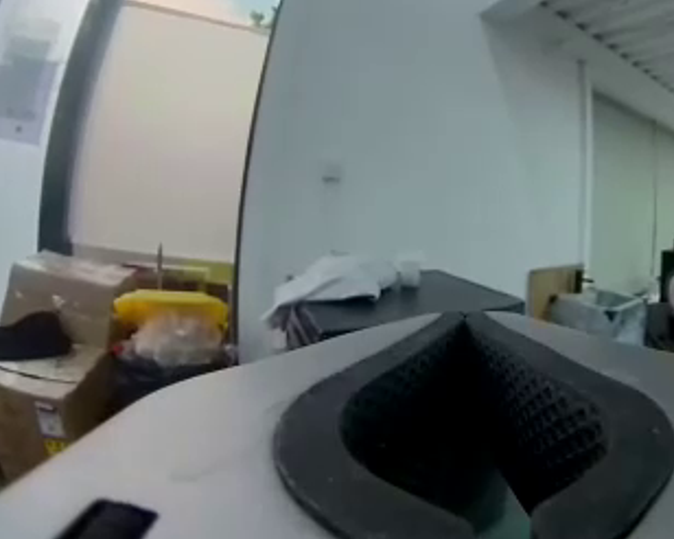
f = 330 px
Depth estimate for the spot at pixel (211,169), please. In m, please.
1.678 m
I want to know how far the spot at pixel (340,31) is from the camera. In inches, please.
53.1 in
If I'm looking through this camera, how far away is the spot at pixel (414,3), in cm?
137.5 cm
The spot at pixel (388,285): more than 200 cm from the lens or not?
nope
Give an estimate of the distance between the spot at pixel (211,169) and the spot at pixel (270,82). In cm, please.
55.5 cm
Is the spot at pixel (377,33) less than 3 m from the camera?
yep
